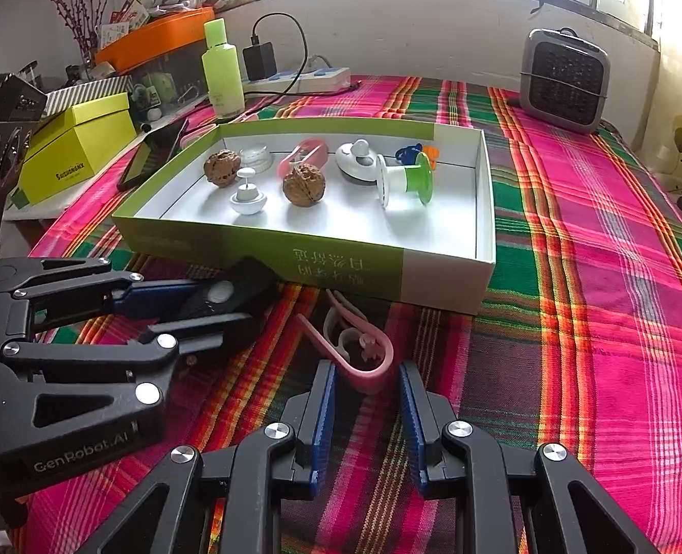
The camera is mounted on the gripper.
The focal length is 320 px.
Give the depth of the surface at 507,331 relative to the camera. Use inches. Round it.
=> ~5 in
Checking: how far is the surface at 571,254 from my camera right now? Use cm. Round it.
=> ~16 cm
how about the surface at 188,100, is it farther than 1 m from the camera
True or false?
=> false
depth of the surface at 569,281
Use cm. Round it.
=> ~14 cm
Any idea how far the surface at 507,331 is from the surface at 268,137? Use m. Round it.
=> ~0.25 m
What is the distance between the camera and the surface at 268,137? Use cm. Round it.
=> ~26 cm
